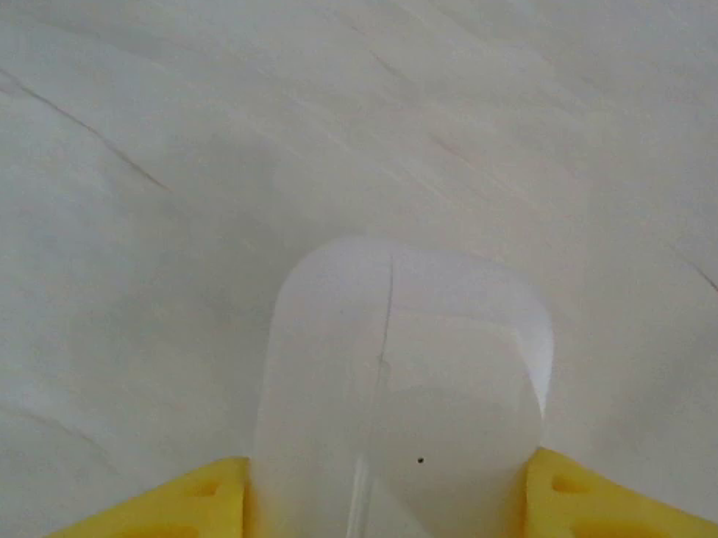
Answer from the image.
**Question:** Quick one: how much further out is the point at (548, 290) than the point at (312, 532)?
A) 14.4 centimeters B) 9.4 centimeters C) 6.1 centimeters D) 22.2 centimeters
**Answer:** C)

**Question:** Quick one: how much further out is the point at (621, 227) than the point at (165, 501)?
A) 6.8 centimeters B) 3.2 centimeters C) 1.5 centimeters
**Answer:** A)

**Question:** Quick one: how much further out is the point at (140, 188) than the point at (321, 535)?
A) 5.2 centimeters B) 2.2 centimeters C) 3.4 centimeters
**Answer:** C)

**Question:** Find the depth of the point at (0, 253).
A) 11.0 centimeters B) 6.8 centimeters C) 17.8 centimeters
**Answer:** A)

